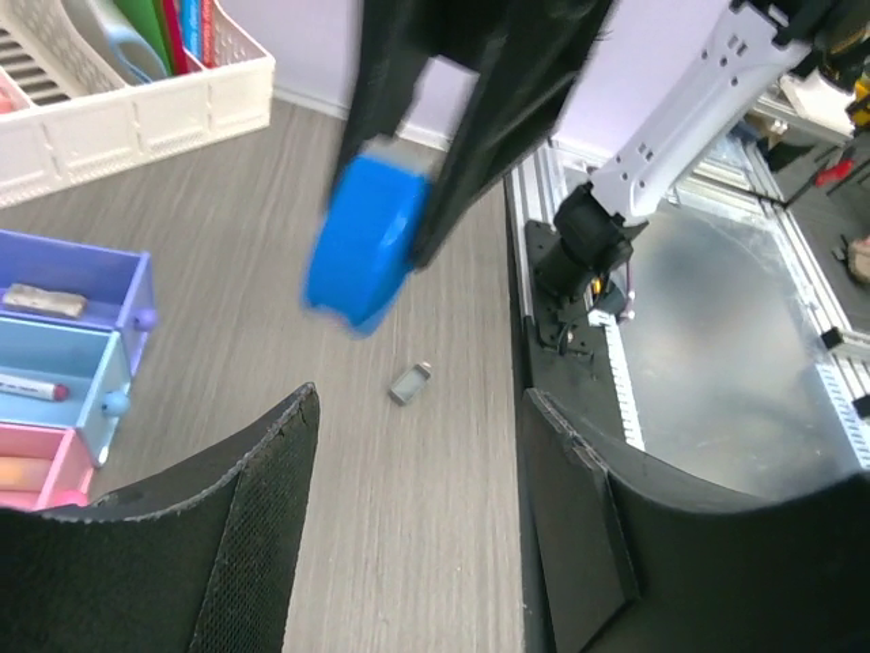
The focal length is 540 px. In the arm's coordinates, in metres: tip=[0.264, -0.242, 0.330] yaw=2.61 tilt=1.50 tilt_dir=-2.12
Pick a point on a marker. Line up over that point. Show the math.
Marker: pixel (19, 387)
Going straight down, the gripper lands at: (306, 591)
Offset right in the picture ≈ -0.230 m
Offset up in the picture ≈ 0.122 m
Picture right, in the arm's axes = (cos(yaw), sin(yaw)) = (cos(2.61), sin(2.61)) = (-0.862, 0.507)
Picture up, in the arm's axes = (-sin(yaw), cos(yaw)) = (-0.507, -0.862)
Move = offset right * picture right + offset up * picture up = -0.230 * (-0.862, 0.507) + 0.122 * (-0.507, -0.862) = (0.136, -0.222) m
Goal = tip + move = (0.264, -0.242) + (0.136, -0.222) = (0.400, -0.464) m
Distance to move = sqrt(0.136^2 + (-0.222)^2) = 0.260 m
Lined up before the move (within 0.02 m)? 0.260 >= 0.02, so no
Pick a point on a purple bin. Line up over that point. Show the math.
Purple bin: pixel (116, 282)
Going straight down, the gripper lands at: (306, 591)
Offset right in the picture ≈ -0.190 m
Offset up in the picture ≈ 0.217 m
Picture right, in the arm's axes = (cos(yaw), sin(yaw)) = (cos(2.61), sin(2.61)) = (-0.862, 0.507)
Picture up, in the arm's axes = (-sin(yaw), cos(yaw)) = (-0.507, -0.862)
Move = offset right * picture right + offset up * picture up = -0.190 * (-0.862, 0.507) + 0.217 * (-0.507, -0.862) = (0.054, -0.283) m
Goal = tip + move = (0.264, -0.242) + (0.054, -0.283) = (0.318, -0.525) m
Distance to move = sqrt(0.054^2 + (-0.283)^2) = 0.288 m
Lined up before the move (within 0.02 m)? 0.288 >= 0.02, so no
